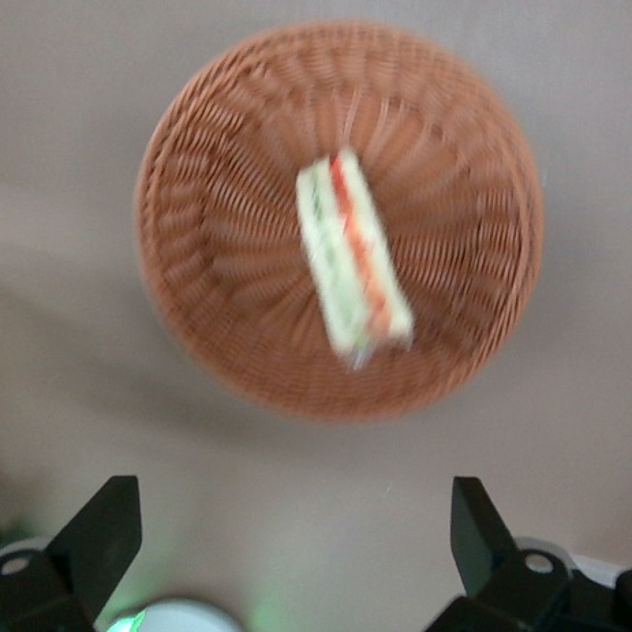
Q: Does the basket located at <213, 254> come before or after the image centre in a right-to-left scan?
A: after
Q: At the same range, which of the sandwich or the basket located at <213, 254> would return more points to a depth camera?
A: the basket
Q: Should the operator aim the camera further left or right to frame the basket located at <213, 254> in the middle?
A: left
